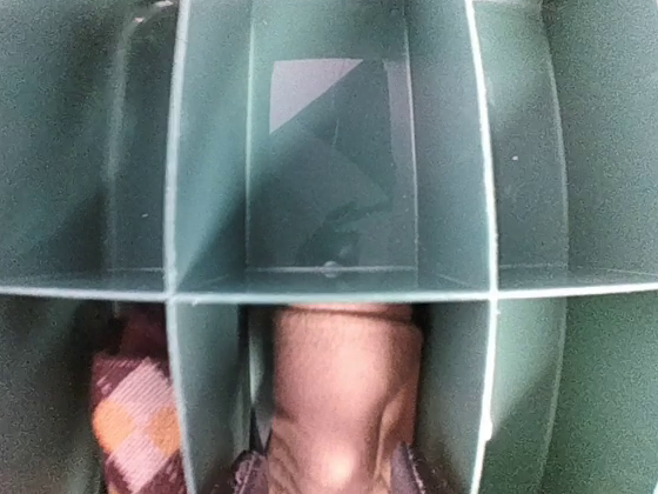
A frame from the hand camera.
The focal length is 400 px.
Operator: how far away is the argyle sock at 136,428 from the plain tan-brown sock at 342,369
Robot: 55 mm.
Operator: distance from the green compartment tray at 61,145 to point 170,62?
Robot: 52 mm.
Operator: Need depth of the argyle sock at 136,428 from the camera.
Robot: 87 mm.
